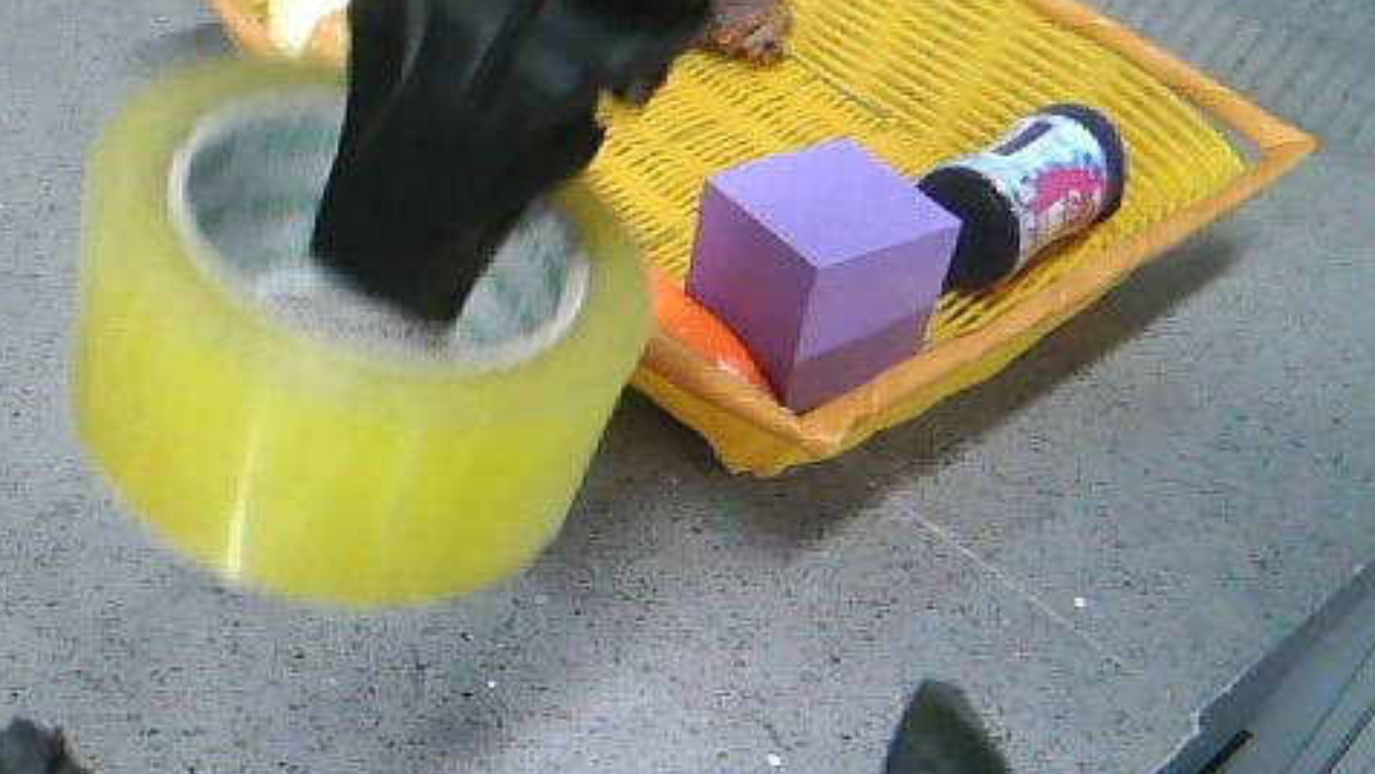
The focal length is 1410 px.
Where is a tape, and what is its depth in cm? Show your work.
Pixel: (330, 449)
Opposite edges: (83, 237), (586, 465)
Size in the image = √((586 - 83)² + (465 - 237)²) = 552 px
Actual size ≈ 10.2 cm
Depth = focal length · actual size / size in the image = 1410 · 10.2 / 552 = 26.1 cm
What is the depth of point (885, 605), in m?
0.43
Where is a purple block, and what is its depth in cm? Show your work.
Pixel: (824, 246)
Opposite edges: (697, 296), (926, 198)
Size in the image = √((926 - 697)² + (296 - 198)²) = 249 px
Actual size ≈ 7.8 cm
Depth = focal length · actual size / size in the image = 1410 · 7.8 / 249 = 44.2 cm
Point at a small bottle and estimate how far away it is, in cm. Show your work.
Pixel: (1050, 180)
Opposite edges: (995, 144), (1050, 242)
Size in the image = √((1050 - 995)² + (242 - 144)²) = 112 px
Actual size ≈ 4.1 cm
Depth = focal length · actual size / size in the image = 1410 · 4.1 / 112 = 51.6 cm
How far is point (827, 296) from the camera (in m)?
0.44
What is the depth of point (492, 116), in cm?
25.1
